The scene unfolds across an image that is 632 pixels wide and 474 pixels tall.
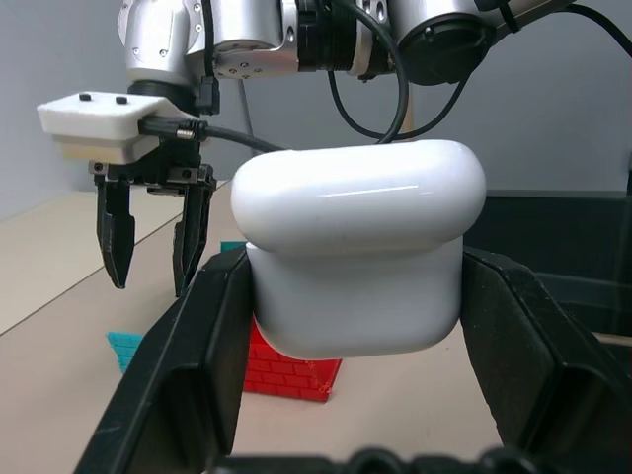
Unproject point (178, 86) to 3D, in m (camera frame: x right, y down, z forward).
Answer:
(-0.090, -0.099, 0.252)

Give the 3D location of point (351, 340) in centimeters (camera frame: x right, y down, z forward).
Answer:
(0.8, 2.3, 8.9)

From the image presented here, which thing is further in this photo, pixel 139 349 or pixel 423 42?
pixel 423 42

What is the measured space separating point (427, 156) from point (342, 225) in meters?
0.021

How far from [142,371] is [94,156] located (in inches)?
6.48

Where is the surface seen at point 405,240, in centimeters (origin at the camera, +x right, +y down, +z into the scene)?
(1.7, 0.0, 7.7)

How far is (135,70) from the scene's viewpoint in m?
0.244

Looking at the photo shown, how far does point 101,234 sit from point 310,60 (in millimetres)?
184

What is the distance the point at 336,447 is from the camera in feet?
0.609

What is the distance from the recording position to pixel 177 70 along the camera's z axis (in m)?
0.248

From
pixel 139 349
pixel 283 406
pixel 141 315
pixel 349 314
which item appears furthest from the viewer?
pixel 141 315

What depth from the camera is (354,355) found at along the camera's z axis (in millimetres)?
91

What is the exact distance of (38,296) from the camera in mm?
403

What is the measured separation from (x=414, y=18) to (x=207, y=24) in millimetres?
133

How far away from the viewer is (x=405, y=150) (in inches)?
2.98

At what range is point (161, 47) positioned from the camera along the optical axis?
0.801 ft

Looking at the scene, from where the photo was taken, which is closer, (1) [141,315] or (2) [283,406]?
(2) [283,406]

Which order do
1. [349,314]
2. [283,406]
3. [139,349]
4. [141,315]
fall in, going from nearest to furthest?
[139,349] → [349,314] → [283,406] → [141,315]

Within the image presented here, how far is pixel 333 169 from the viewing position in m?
0.074

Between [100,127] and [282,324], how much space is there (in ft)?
0.474

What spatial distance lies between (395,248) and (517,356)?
1.15 inches

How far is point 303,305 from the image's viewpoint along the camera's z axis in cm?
8.7
